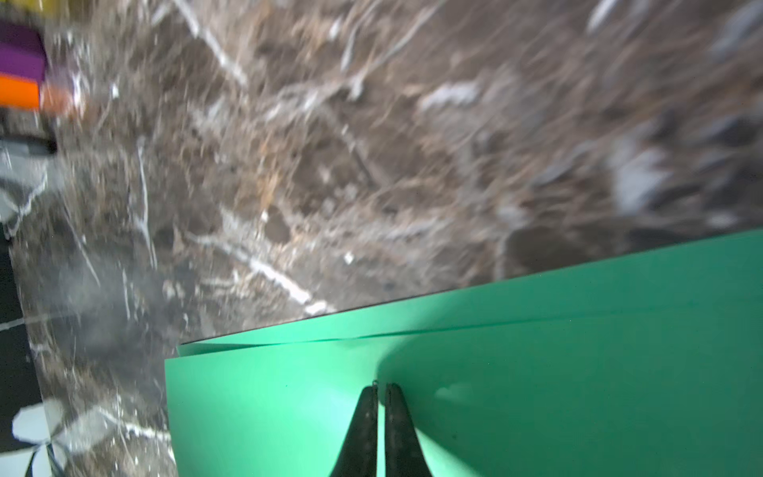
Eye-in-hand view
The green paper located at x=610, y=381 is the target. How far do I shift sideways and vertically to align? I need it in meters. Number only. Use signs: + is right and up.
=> [+0.056, +0.031]
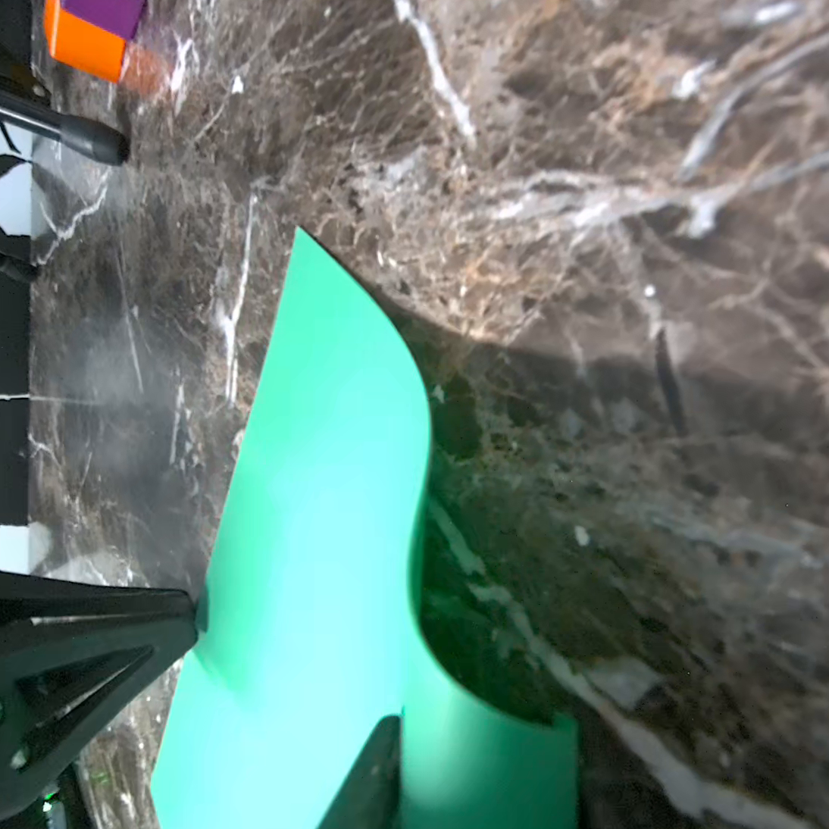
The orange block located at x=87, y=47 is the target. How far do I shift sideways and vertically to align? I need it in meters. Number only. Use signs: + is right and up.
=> [-0.200, +0.142]
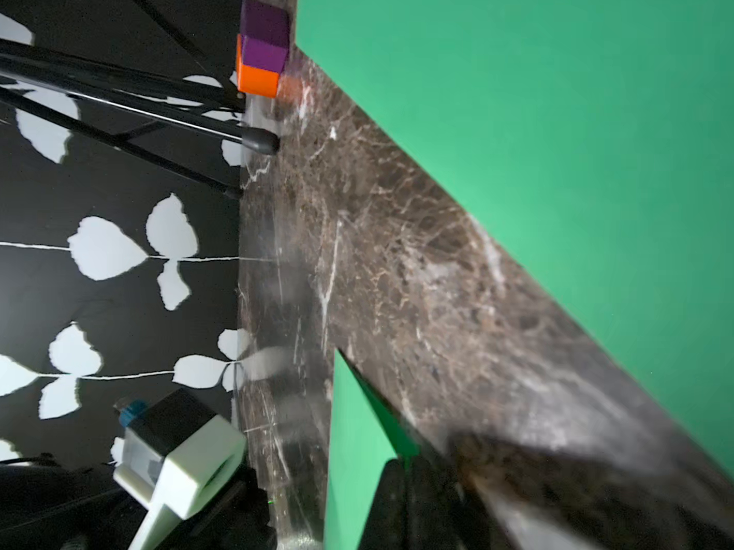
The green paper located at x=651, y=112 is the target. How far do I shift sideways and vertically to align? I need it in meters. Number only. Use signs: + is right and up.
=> [+0.033, +0.085]
